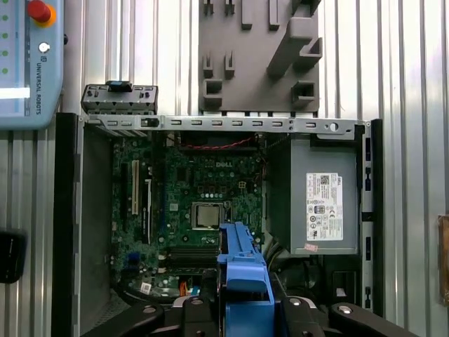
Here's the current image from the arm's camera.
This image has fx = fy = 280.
**Question:** Please report the distance between the lens and the motherboard. Give it in cm. No need to be exact.
**Answer:** 45

**Question:** Please report the distance between the lens and the disk. Give it in cm. No need to be exact.
**Answer:** 12

**Question:** Please report the distance between the lens and the white sticker. Give it in cm. No need to be exact.
**Answer:** 32

**Question:** Please report the distance between the lens and the pendant. Give it in cm. No need to be exact.
**Answer:** 43

**Question:** How wide is the white sticker, so I know how far to open the claw, in cm? No need to be exact.
**Answer:** 4

